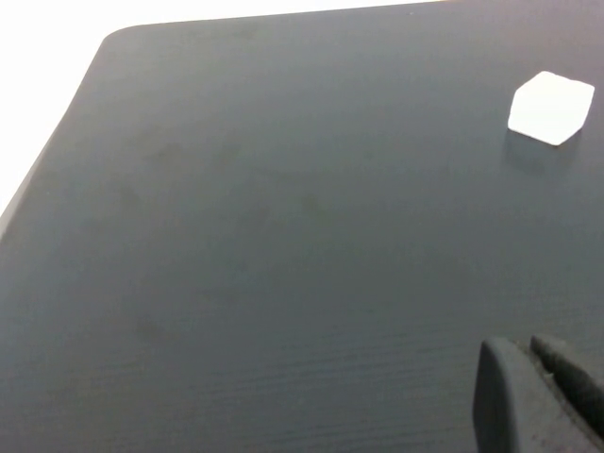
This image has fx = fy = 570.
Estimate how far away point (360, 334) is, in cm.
24.8
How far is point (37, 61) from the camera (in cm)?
56.1
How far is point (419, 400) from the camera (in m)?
0.22
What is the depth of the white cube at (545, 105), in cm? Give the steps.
Actual size ≈ 4.4 cm
Endpoints: (514, 95), (585, 119)
Apparent size = sqrt((585 - 514)^2 + (119 - 95)^2) = 75 px
Distance from the camera = focal length * actual size / apparent size = 570 * 4.4 / 75 = 33.4 cm
